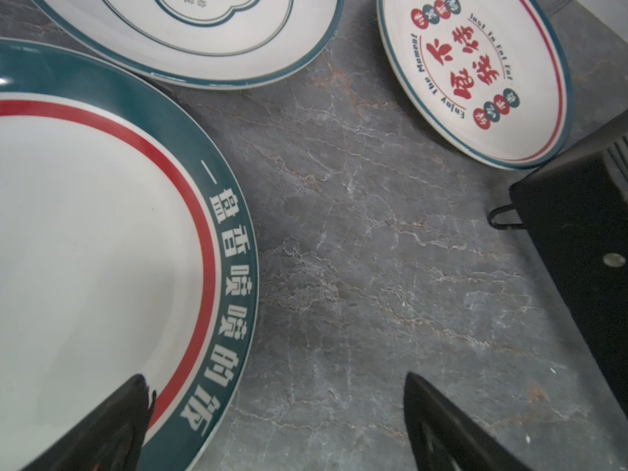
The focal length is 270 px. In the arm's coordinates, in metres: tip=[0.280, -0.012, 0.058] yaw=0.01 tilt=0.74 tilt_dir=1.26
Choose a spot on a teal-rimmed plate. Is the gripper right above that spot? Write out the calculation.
Teal-rimmed plate: pixel (36, 257)
Spot straight below the gripper: (245, 355)
Offset right in the image ≈ -0.101 m
Offset up in the image ≈ 0.046 m
Image right, in the arm's axes = (cos(yaw), sin(yaw)) = (cos(0.01), sin(0.01)) = (1.000, 0.010)
Image up, in the arm's axes = (-sin(yaw), cos(yaw)) = (-0.010, 1.000)
Move = offset right × image right + offset up × image up = -0.101 × (1.000, 0.010) + 0.046 × (-0.010, 1.000) = (-0.101, 0.045) m
Goal = tip + move = (0.280, -0.012) + (-0.101, 0.045) = (0.179, 0.033) m
Length of the move = √((-0.101)² + 0.045²) = 0.111 m
Lined up (within 0.02 m)? 0.111 ≥ 0.02, so no
